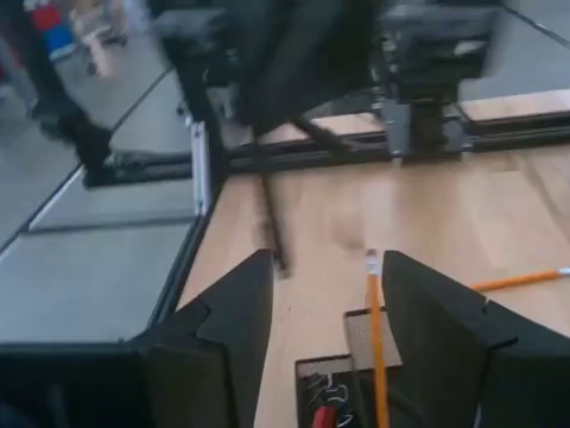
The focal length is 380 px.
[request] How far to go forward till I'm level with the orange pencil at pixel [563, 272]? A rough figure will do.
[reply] Roughly 269 mm.
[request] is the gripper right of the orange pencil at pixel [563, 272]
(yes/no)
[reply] No.
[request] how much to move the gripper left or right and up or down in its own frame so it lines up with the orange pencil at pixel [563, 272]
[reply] Right 288 mm; down 150 mm.
